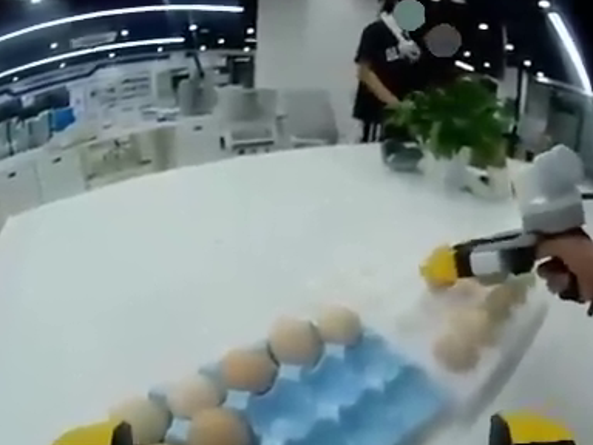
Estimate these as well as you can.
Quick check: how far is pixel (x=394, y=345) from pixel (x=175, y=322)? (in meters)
0.243 meters

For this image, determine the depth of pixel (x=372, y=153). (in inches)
50.1 inches

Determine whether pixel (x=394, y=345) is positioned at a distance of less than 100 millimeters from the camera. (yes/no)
No

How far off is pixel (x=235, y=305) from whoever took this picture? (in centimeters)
38.1 centimeters

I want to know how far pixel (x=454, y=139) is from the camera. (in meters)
0.801 meters

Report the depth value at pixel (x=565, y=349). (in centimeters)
28.4 centimeters

